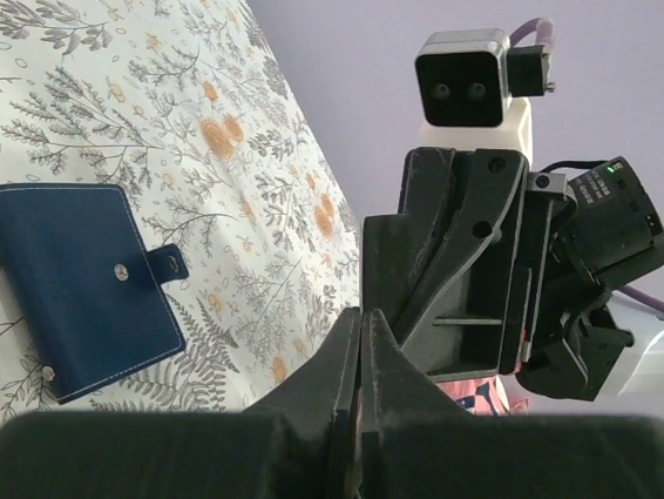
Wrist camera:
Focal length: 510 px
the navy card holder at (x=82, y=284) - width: 7.3cm
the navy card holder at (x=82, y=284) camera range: 24.5cm
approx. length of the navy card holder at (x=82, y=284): 10.3cm
